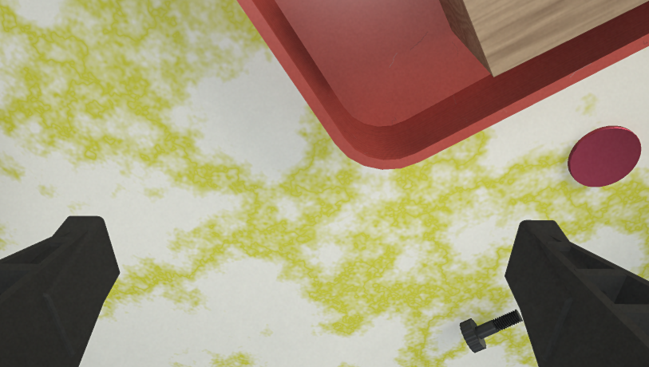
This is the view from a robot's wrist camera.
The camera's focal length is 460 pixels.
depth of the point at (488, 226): 7.4 in
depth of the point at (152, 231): 7.7 in
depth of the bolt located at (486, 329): 8.2 in
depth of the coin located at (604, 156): 6.6 in
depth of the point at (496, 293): 8.2 in
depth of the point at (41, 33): 6.0 in
